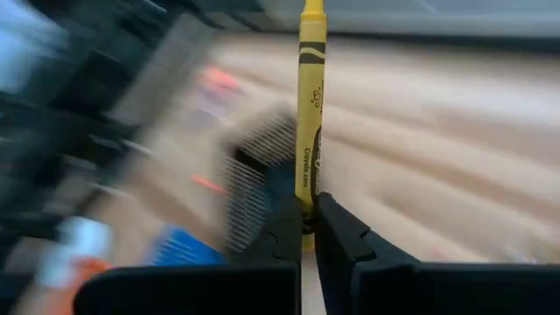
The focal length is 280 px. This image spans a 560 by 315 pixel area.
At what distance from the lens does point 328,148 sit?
1.113 feet

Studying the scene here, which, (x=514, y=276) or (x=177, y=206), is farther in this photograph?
(x=177, y=206)

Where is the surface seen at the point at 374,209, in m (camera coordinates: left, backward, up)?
(-0.087, -0.275, -0.051)

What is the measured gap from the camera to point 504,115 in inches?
9.86

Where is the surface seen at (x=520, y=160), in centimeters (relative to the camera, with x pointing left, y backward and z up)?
(-19.1, -22.9, -0.3)

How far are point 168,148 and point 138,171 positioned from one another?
87 millimetres

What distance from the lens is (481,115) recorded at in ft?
0.856

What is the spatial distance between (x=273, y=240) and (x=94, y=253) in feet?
1.797

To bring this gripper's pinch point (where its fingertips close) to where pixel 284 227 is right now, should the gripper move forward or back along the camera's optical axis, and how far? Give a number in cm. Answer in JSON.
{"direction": "back", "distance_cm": 3.5}

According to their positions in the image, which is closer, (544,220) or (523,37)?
(544,220)

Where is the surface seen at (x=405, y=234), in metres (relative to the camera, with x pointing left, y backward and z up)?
(-0.107, -0.250, -0.069)

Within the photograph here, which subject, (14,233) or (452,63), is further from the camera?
(14,233)

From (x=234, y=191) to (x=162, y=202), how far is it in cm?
20.4

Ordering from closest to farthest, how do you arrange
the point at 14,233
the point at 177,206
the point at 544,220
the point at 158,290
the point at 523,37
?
the point at 158,290 → the point at 544,220 → the point at 523,37 → the point at 177,206 → the point at 14,233

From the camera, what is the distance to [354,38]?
1.297 ft

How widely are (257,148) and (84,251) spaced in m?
0.373

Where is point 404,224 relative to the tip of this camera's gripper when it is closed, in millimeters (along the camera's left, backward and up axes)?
(-97, -145, -42)

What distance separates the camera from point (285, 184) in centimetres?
34.8

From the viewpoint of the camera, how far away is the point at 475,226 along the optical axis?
225mm

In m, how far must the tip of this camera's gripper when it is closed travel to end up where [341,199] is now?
0.198

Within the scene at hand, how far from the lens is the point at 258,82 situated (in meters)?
0.479

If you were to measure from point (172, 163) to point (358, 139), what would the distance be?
34.5 centimetres

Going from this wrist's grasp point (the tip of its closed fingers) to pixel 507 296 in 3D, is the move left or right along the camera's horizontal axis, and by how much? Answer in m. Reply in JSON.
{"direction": "right", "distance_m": 0.017}

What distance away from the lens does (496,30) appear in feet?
0.909

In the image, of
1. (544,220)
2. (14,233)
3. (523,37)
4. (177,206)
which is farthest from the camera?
(14,233)

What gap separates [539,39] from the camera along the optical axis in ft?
0.828

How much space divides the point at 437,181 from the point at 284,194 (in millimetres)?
165
